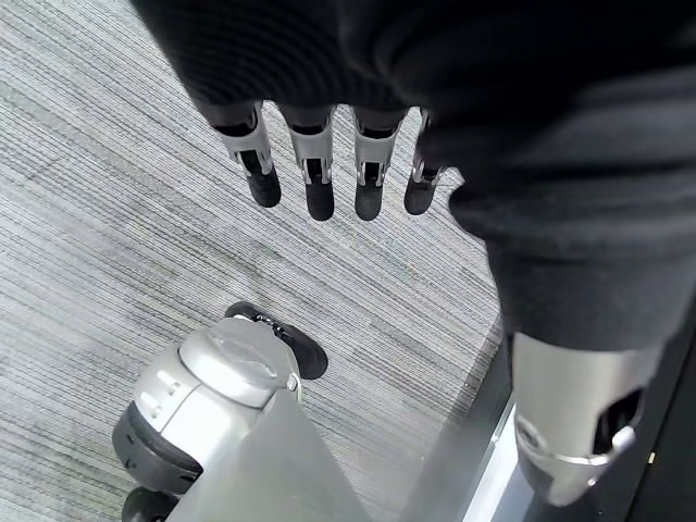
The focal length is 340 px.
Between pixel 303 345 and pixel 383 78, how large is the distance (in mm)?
509

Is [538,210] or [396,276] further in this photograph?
[396,276]

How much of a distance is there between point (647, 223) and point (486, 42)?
0.034 metres

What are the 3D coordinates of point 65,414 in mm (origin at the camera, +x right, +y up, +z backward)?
(-399, -185, -469)

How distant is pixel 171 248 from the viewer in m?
0.504

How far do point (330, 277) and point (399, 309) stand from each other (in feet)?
0.453

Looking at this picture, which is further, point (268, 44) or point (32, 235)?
point (32, 235)

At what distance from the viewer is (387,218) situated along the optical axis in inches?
23.65

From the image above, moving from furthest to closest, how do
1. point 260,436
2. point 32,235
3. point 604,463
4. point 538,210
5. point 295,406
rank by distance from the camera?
point 32,235 → point 295,406 → point 260,436 → point 604,463 → point 538,210

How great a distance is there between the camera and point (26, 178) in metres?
0.456

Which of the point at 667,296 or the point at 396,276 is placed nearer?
the point at 667,296

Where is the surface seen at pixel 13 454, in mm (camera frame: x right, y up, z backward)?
(-460, -234, -452)

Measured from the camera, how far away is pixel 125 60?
0.491 metres

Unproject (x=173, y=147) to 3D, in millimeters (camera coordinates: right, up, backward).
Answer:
(-270, 198, -508)

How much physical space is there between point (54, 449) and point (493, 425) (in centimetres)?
63.5

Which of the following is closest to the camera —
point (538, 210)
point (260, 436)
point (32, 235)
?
point (538, 210)

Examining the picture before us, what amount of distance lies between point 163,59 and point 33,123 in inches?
7.76

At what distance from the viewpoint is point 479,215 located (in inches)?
2.39

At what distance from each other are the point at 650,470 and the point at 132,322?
2.807 ft

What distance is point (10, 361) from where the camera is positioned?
0.452 m

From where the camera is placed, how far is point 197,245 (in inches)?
20.23

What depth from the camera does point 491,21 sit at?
0.145ft

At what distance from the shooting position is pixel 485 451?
1.719 feet
